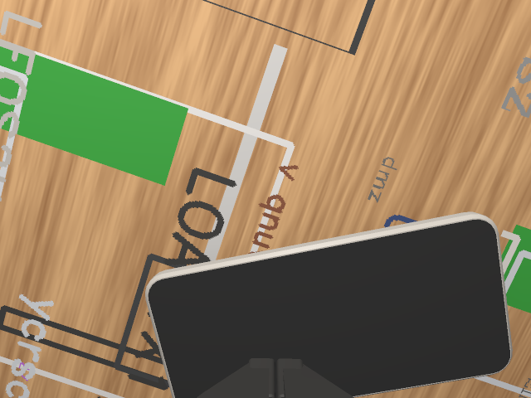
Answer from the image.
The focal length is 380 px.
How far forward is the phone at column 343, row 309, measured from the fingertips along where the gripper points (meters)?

About 0.046 meters.

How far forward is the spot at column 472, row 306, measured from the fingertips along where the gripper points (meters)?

About 0.045 meters.

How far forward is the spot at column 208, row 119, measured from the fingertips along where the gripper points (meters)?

About 0.056 meters.

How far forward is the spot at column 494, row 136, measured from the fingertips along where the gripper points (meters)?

About 0.054 meters.

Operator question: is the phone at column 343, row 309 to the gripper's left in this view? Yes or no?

No.

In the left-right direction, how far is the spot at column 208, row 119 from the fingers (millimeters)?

Left 29 millimeters.

